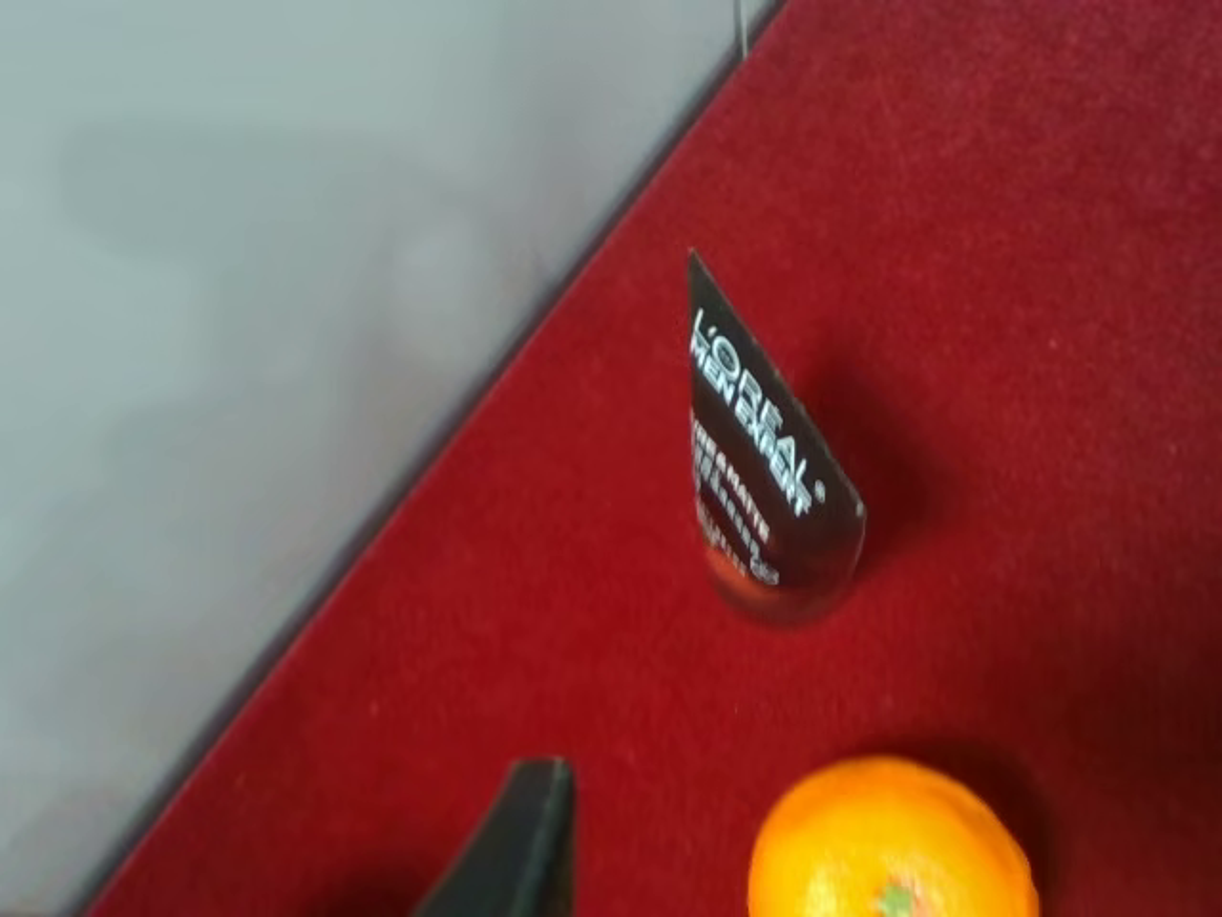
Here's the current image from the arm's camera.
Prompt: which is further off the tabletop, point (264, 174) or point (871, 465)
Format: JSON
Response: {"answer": "point (264, 174)"}

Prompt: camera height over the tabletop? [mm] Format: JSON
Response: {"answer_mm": 332}

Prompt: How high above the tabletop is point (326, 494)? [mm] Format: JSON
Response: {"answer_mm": 26}

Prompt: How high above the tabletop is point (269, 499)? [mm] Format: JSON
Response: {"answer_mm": 47}

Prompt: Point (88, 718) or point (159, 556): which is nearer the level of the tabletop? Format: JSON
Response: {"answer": "point (88, 718)"}

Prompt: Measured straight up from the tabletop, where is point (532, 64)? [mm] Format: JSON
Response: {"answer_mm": 77}

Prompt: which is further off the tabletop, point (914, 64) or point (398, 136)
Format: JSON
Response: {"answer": "point (398, 136)"}

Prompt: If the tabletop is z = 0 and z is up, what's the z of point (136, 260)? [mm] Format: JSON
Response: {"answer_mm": 137}

